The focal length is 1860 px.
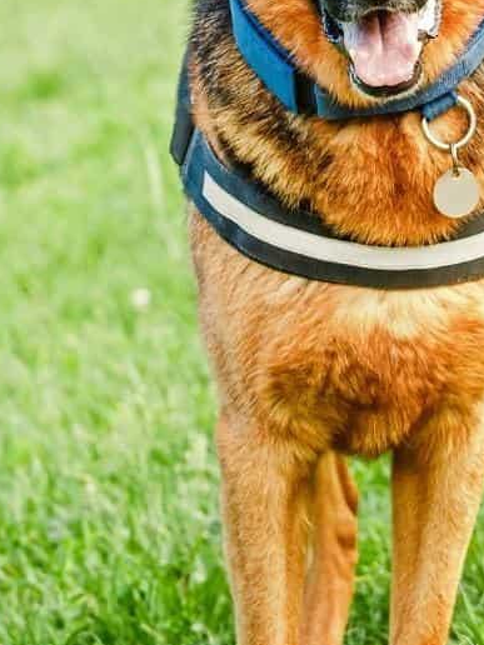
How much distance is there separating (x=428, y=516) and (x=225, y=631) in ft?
2.45

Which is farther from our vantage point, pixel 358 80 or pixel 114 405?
pixel 114 405

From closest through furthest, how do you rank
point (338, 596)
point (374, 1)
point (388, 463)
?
point (374, 1) → point (338, 596) → point (388, 463)

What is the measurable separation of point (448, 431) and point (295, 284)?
437 millimetres

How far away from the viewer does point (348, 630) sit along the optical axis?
13.9 ft

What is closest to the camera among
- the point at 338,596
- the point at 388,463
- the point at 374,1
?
the point at 374,1

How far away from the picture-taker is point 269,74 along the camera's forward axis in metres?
3.61

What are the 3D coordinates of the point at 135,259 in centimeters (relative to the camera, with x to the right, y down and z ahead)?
(-37, -22, 651)

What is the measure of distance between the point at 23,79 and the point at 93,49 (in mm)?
373

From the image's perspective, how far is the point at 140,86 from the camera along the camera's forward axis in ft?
27.8

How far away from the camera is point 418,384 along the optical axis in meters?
3.47

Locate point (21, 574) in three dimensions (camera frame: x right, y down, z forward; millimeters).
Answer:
(-527, 603, 4563)

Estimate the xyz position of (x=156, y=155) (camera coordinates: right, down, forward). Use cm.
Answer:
(-34, -66, 737)

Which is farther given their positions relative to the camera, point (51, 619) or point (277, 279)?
point (51, 619)

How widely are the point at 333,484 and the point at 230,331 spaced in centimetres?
71

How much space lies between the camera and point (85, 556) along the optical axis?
175 inches

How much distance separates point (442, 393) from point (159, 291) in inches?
107

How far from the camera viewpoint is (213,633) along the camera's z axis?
419 cm

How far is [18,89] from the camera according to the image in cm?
894

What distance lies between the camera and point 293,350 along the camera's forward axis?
11.2 ft

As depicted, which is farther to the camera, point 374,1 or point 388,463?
point 388,463

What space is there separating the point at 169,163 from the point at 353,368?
4.01 metres

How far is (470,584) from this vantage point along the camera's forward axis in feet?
13.7
